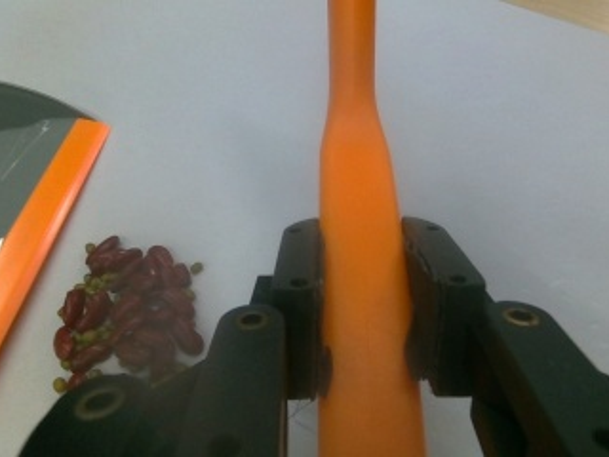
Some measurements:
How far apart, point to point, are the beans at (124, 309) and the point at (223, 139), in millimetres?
102 millimetres

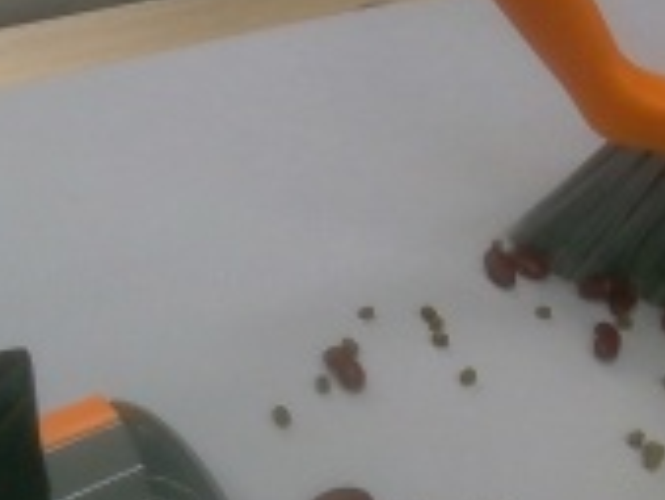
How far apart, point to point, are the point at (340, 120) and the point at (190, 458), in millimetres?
210 millimetres

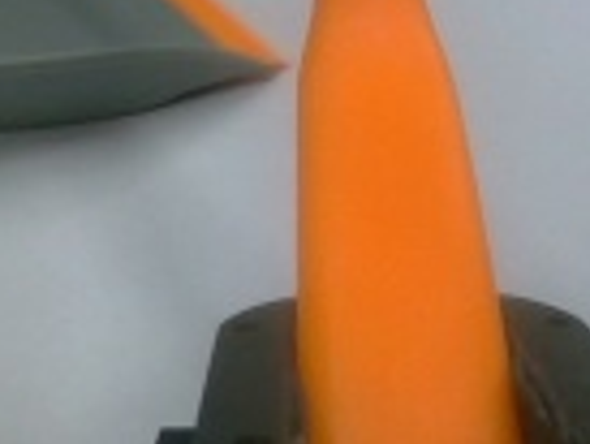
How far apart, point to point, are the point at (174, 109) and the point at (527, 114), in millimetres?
98 millimetres

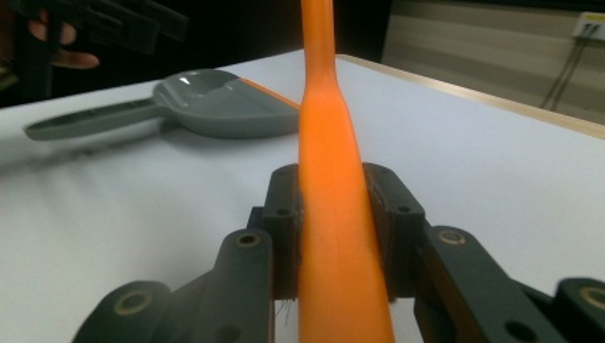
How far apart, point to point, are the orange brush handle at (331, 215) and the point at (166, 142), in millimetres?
263 millimetres

